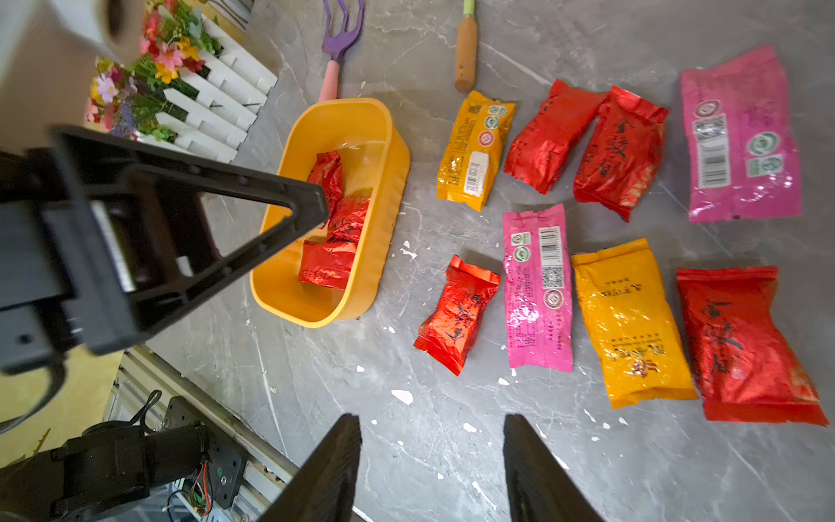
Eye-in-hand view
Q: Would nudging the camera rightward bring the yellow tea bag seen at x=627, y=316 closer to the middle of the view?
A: Yes
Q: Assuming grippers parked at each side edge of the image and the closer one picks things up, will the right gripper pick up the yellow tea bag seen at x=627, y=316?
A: Yes
